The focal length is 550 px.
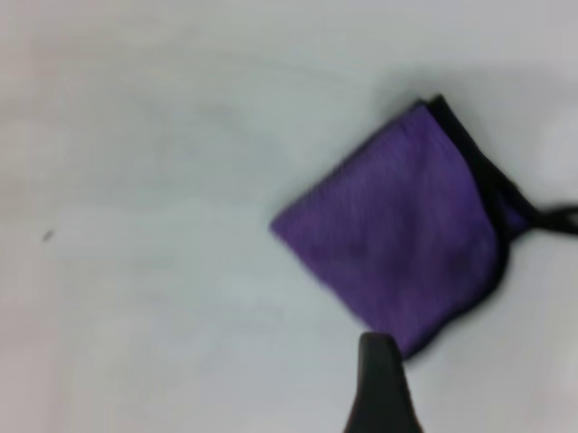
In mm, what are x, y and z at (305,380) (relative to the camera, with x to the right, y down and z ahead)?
(13, 99, 343)

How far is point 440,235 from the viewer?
1.012 feet

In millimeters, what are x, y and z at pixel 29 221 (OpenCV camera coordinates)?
(-157, 0, 342)

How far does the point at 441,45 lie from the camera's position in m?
0.293

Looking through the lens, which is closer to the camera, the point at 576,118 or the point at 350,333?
the point at 576,118

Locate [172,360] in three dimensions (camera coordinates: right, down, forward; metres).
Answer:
(-0.070, 0.088, 0.350)

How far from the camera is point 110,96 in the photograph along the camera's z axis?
0.320m

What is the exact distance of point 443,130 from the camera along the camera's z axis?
293mm

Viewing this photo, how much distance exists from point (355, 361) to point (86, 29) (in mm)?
250

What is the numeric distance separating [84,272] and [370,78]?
20.9 cm

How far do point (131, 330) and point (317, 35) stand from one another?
0.211m

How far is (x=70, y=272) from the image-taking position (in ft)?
1.134

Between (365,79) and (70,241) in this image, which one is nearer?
(365,79)

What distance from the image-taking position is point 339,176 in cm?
30.6

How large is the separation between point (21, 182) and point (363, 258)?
0.694 feet

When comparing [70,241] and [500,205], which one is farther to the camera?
[70,241]

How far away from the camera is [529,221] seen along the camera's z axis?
0.308 meters

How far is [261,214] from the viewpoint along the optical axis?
1.064 ft

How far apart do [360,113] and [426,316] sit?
4.83 inches

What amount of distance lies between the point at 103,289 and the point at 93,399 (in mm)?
76

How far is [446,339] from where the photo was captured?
0.328 metres
